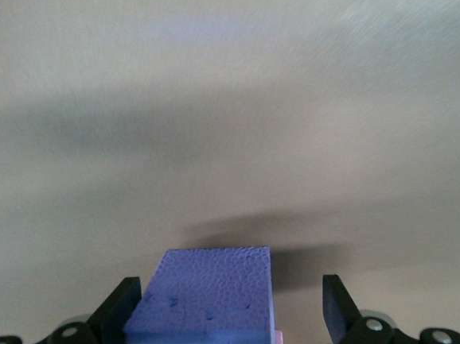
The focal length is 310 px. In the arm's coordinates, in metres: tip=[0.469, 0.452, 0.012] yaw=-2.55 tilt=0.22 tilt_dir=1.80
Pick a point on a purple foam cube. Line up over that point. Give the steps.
Purple foam cube: at (202, 299)
Going straight down, the gripper lands at: (236, 261)
Offset right in the image ~ -0.011 m
Offset up in the image ~ 0.009 m (measured in the arm's xy plane; from this camera angle, the point appears below the landing spot)
Image right, in the arm's axes = (cos(yaw), sin(yaw)) = (cos(-2.55), sin(-2.55)) = (-0.830, -0.558)
Image up, in the arm's axes = (-sin(yaw), cos(yaw)) = (0.558, -0.830)
Move = offset right * image right + offset up * image up = -0.011 * (-0.830, -0.558) + 0.009 * (0.558, -0.830) = (0.014, -0.001) m
Target = tip + move = (0.469, 0.452) + (0.014, -0.001) = (0.483, 0.451) m
Distance to move = sqrt(0.014**2 + (-0.001)**2) = 0.014 m
Lined up already (within 0.02 m)? 0.014 < 0.02, so yes
